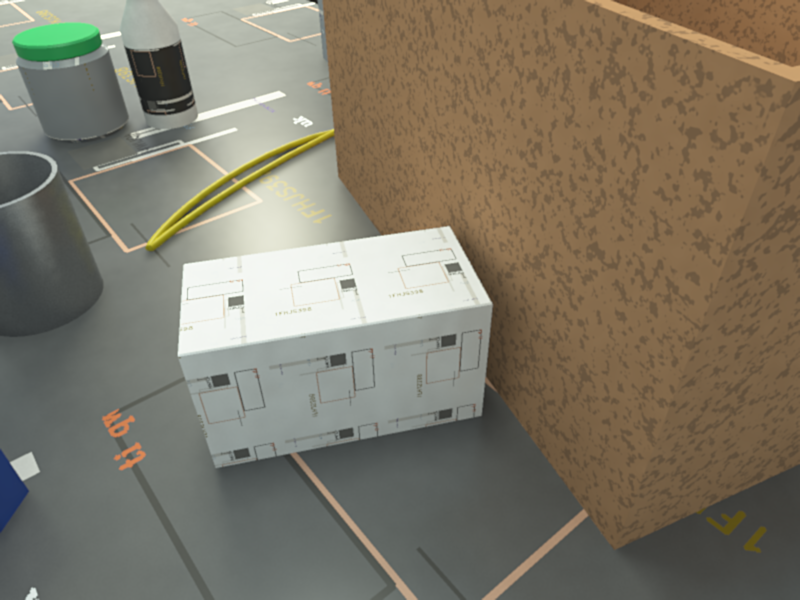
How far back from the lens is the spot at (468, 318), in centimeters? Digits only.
30.4
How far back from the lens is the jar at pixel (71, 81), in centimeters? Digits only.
60.1
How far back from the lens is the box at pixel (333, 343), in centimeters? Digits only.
29.4
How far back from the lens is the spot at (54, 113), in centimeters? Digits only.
61.7
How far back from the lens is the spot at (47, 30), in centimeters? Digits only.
61.8
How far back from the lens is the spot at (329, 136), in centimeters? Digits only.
63.6
